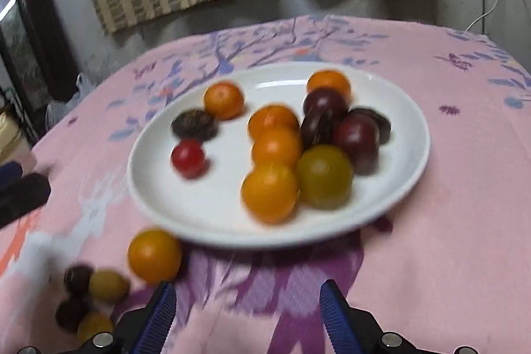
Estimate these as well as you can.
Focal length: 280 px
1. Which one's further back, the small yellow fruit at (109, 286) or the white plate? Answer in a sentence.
Between the small yellow fruit at (109, 286) and the white plate, the object deeper in the scene is the white plate.
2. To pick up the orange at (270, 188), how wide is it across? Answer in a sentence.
The real-world width of the orange at (270, 188) is close to 3.4 cm.
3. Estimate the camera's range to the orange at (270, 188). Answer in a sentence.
Measured from the camera, the orange at (270, 188) is 16.1 cm away.
